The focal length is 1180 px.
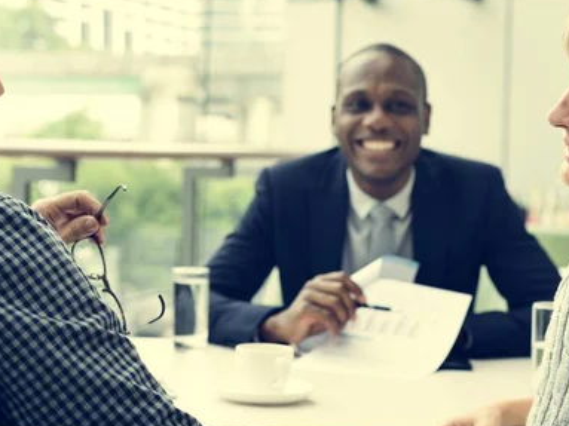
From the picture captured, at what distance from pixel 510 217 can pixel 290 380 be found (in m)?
0.96

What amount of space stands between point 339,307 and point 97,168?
1.53 metres

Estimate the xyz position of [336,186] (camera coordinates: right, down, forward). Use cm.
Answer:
(12, -6, 270)

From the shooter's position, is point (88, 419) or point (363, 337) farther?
point (363, 337)

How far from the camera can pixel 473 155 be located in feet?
20.4

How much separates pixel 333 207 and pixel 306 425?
1062 mm

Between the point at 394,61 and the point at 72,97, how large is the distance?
470cm

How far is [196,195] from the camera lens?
3.81 meters

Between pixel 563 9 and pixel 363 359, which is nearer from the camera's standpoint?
pixel 363 359

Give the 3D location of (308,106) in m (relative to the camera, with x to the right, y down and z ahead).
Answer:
(0.13, -0.60, 6.65)

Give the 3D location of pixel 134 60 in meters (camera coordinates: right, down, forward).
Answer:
(-0.86, -0.87, 6.71)

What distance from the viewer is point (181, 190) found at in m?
3.80

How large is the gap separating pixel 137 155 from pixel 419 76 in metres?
0.98

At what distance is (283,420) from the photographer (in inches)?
65.5

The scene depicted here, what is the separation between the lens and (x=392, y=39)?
21.2 feet

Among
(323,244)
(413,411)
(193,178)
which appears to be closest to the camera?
(413,411)

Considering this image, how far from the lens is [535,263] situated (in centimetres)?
255

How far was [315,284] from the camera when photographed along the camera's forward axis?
2139 mm

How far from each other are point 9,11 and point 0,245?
5.89m

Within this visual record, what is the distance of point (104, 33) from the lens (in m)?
4.86

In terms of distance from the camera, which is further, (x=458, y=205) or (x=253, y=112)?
(x=253, y=112)

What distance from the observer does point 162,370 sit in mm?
1988

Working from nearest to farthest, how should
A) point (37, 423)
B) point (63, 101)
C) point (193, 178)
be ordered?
point (37, 423) < point (193, 178) < point (63, 101)
